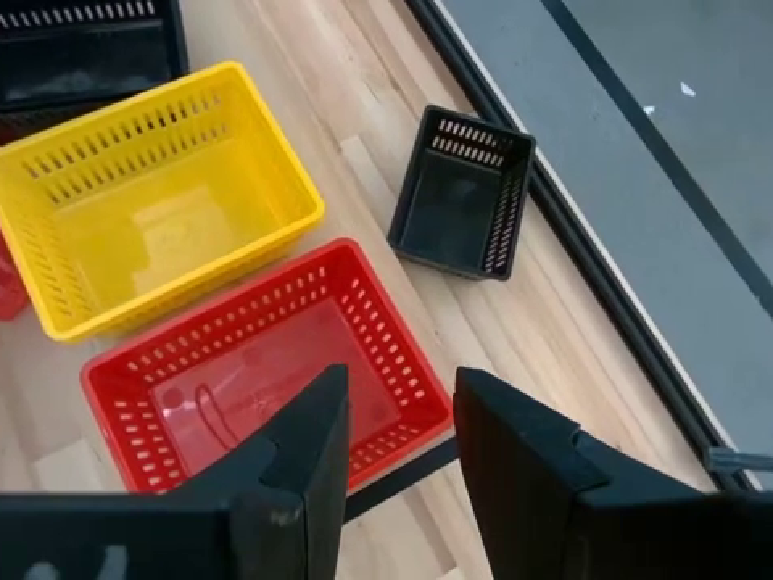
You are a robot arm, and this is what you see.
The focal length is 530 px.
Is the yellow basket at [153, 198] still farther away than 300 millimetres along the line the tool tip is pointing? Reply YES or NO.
NO.
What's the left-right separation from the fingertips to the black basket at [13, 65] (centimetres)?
Left by 24.8 centimetres.
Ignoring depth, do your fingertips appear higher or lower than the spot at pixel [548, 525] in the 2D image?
Higher.
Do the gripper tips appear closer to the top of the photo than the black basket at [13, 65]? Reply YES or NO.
NO.
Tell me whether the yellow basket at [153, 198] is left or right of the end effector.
Left.
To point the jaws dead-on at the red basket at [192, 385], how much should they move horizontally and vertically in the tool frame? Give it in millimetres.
Left by 106 millimetres; down by 100 millimetres.
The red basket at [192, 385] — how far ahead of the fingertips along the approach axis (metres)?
0.168 metres.
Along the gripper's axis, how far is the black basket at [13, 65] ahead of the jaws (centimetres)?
29.3 centimetres.
